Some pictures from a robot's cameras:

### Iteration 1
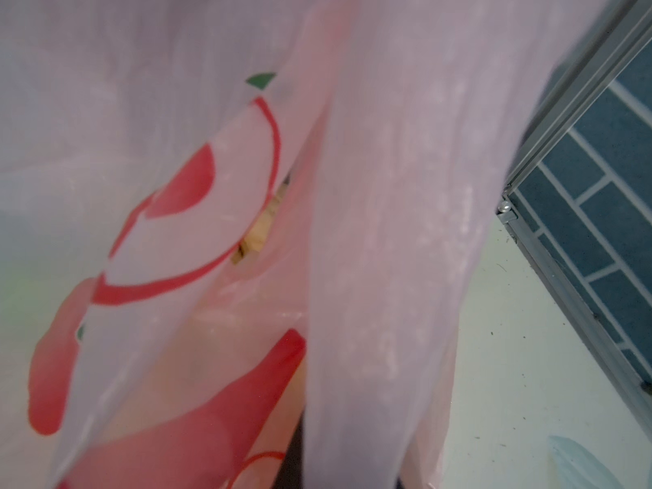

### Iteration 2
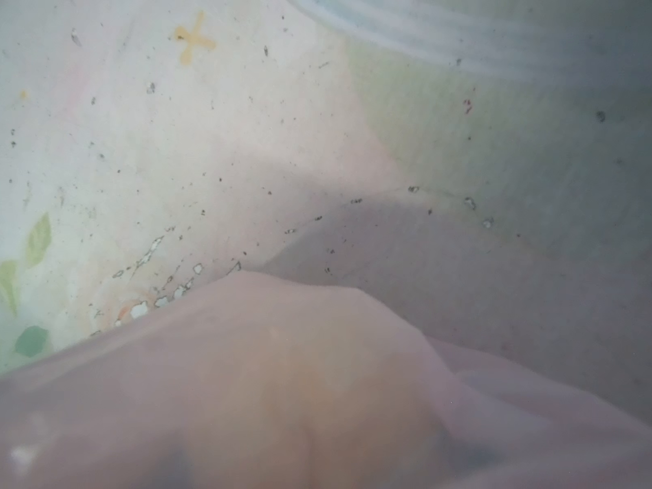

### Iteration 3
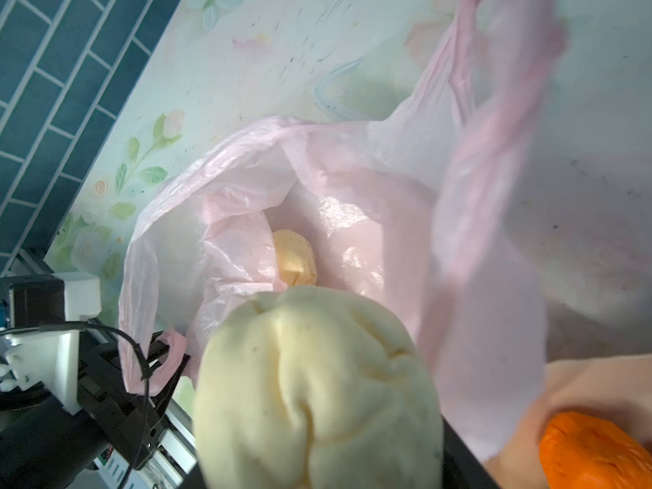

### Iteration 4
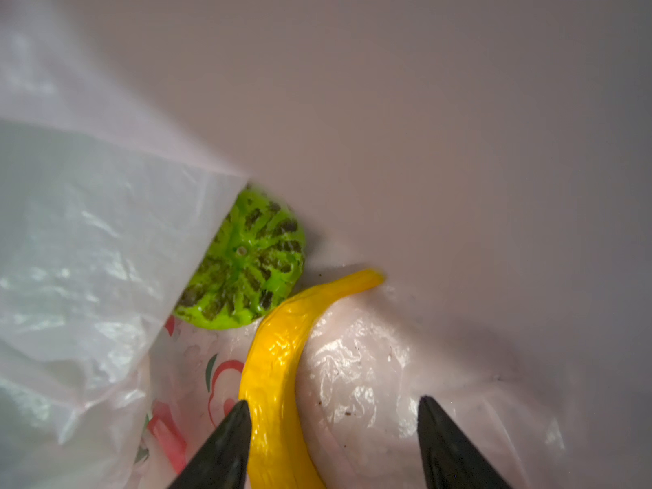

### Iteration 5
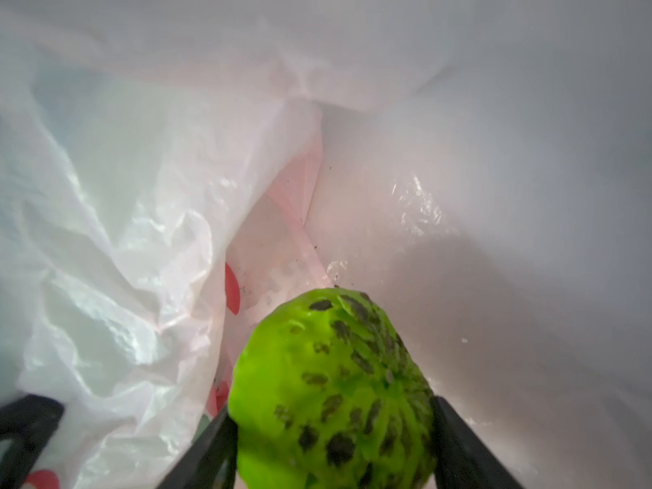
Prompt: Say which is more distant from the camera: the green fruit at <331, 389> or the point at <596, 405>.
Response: point at <596, 405>

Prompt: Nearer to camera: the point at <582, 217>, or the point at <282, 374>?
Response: point at <282, 374>

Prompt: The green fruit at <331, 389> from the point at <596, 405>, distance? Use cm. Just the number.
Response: 13.8

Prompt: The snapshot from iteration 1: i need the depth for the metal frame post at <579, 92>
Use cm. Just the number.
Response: 22.1

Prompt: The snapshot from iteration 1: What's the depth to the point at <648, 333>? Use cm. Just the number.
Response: 23.0

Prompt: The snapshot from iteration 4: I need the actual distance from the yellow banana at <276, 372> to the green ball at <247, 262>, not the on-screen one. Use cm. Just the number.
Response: 5.6

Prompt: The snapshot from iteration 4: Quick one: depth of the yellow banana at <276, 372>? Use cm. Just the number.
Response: 14.1

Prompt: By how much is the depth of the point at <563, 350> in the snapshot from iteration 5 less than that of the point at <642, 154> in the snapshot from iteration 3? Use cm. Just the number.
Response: 13.0

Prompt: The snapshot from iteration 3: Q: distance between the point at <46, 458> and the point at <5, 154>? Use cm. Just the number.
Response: 47.0

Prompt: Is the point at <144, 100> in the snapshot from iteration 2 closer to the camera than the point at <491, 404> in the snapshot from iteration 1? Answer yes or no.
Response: Yes

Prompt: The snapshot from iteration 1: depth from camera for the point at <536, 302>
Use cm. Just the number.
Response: 23.1

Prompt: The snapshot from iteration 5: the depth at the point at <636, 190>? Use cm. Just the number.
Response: 12.9

